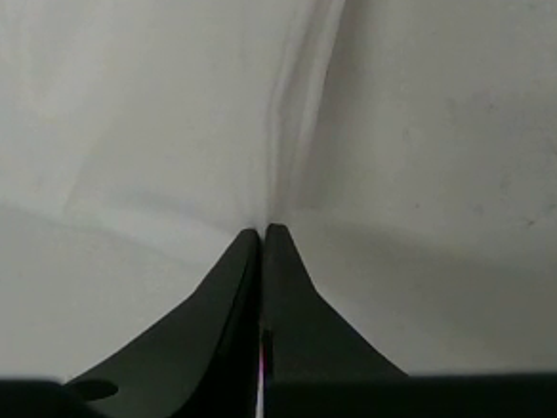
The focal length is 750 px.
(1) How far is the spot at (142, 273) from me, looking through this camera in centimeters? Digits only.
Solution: 22.7
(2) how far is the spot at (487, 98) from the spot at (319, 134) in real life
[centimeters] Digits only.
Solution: 4.2
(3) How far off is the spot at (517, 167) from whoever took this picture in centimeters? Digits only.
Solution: 15.0
